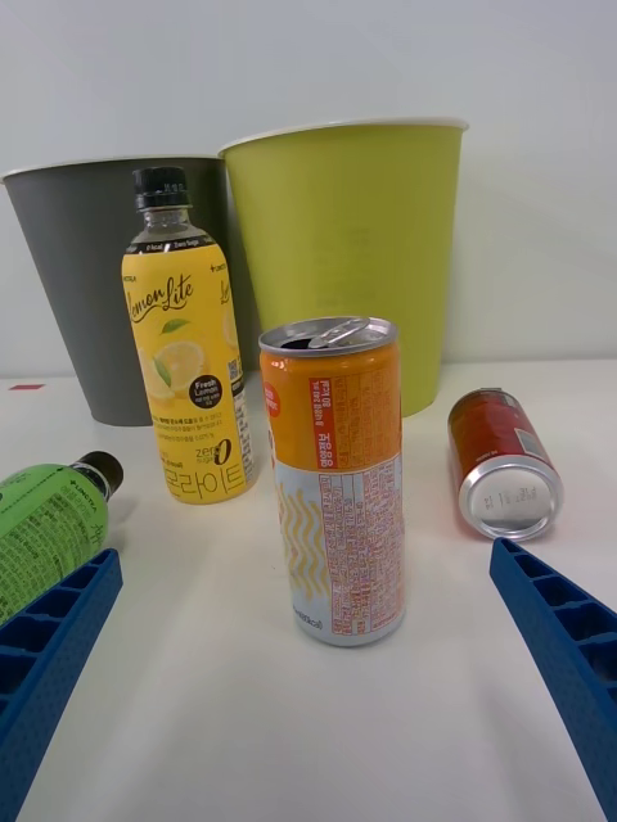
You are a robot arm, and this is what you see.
**Question:** please estimate depth for the light green bin seen at (346, 249)
A) 28 inches
B) 4 inches
C) 15 inches
D) 8 inches
**Answer:** C)

**Question:** wondering how long the yellow-labelled bottle seen at (184, 343) is
A) 63 inches
B) 8 inches
C) 16 inches
D) 32 inches
**Answer:** B)

**Question:** is the yellow-labelled bottle seen at (184, 343) thinner than 3 inches across
A) No
B) Yes
**Answer:** B)

**Question:** Out of the green-labelled bottle seen at (44, 529) and the gray bin seen at (77, 283), which one is the farther away?
A) the green-labelled bottle
B) the gray bin
**Answer:** B)

